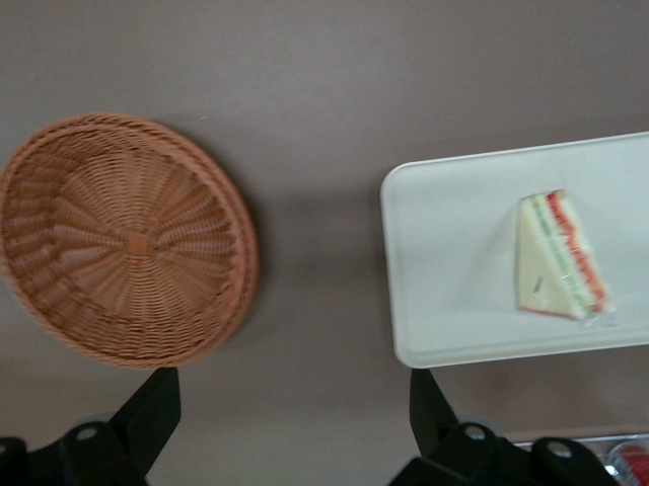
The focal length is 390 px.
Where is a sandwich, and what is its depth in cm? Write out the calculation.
Pixel: (562, 258)
Edges: (523, 198), (570, 318)
Apparent span = √((570 − 523)² + (318 − 198)²) = 129 px
Real span ≈ 14.0 cm
Distance from the camera = focal length × real span ÷ apparent span = 390 × 14.0 ÷ 129 = 42.3 cm
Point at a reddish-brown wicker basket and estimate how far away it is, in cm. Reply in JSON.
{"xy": [123, 237], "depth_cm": 47.0}
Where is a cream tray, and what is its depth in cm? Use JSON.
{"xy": [445, 262], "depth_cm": 47.7}
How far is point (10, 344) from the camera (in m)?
0.529
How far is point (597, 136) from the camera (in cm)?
42.9
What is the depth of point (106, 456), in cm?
9.4
